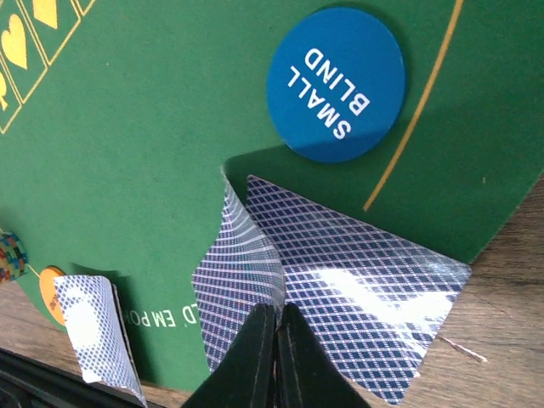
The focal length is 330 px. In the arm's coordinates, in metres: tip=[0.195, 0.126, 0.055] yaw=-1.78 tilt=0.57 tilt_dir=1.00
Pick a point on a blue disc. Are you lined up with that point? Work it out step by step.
Blue disc: pixel (337, 81)
Where the gripper would land: (326, 274)
Gap right in the picture ≈ 0.001 m
Gap up in the picture ≈ 0.069 m
Picture right, in the arm's axes = (cos(yaw), sin(yaw)) = (cos(-1.78), sin(-1.78)) = (-0.208, -0.978)
Picture up, in the arm's axes = (-sin(yaw), cos(yaw)) = (0.978, -0.208)
Move = gap right · picture right + gap up · picture up = 0.001 · (-0.208, -0.978) + 0.069 · (0.978, -0.208) = (0.067, -0.015) m
Target = tip + move = (0.195, 0.126) + (0.067, -0.015) = (0.262, 0.111) m
Distance to move = √(0.067² + (-0.015)²) = 0.069 m
Lined up (within 0.02 m)? 0.069 ≥ 0.02, so no
